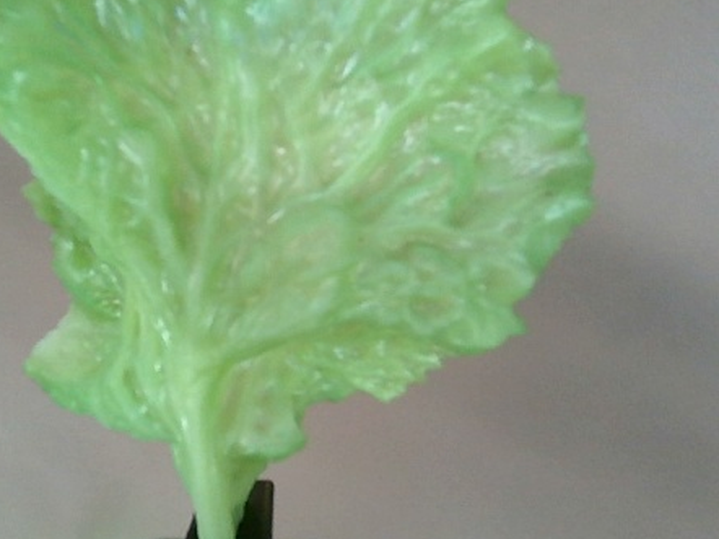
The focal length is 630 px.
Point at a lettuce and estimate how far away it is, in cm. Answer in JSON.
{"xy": [290, 131], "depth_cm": 9.8}
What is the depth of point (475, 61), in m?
0.10
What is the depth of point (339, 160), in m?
0.10
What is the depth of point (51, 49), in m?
0.09
